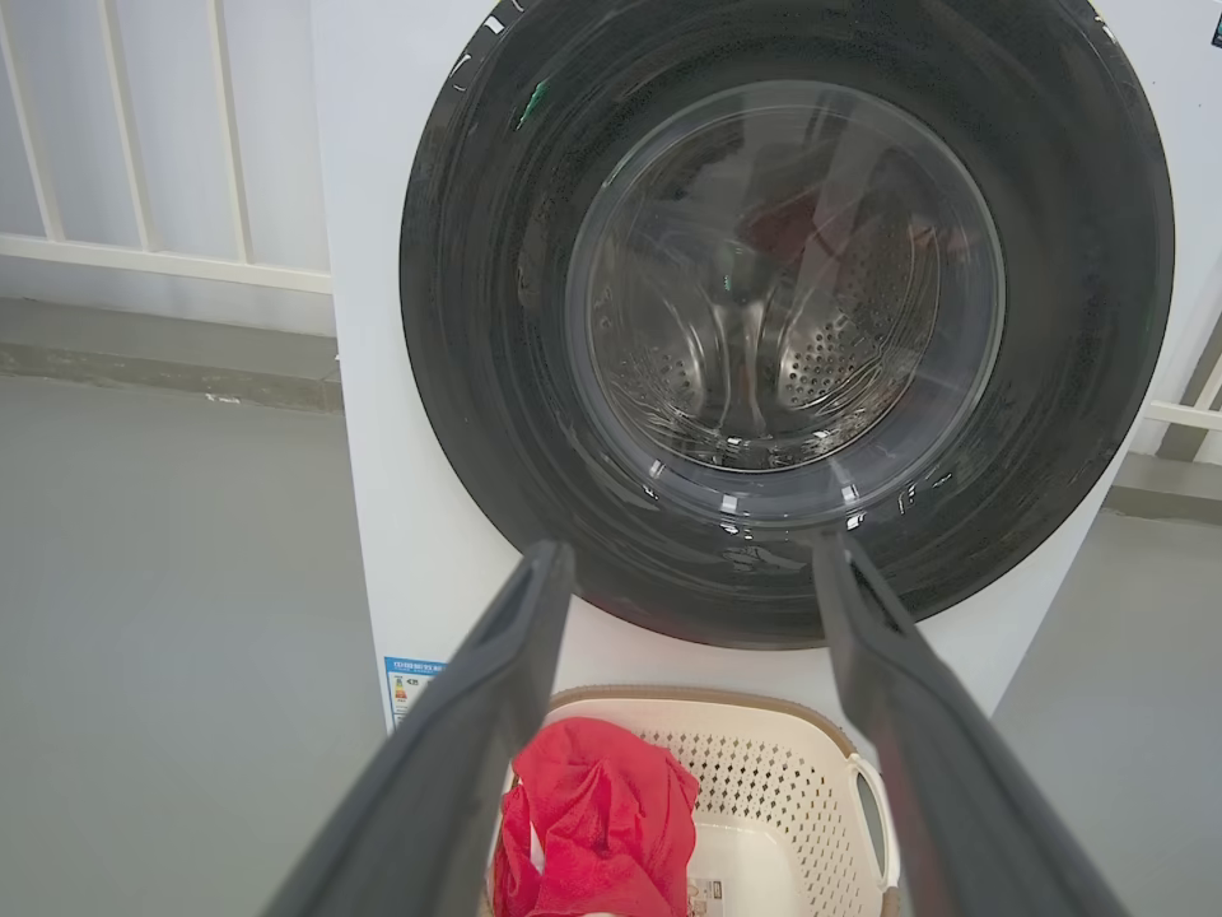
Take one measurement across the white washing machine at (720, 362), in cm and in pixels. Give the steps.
Physical size ≈ 50.6 cm
Edge pixels: (341, 362), (1156, 362)
Size in pixels = 1156 - 341 = 815 px
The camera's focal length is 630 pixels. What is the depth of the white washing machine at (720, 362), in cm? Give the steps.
Distance = focal length * physical size / size in pixels = 630 * 50.6 / 815 = 39.1 cm
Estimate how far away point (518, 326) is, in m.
0.39
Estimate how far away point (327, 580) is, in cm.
75.6
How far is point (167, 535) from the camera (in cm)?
78.2
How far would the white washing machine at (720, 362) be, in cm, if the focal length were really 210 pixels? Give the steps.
Distance = focal length * physical size / size in pixels = 210 * 50.6 / 815 = 13.0 cm
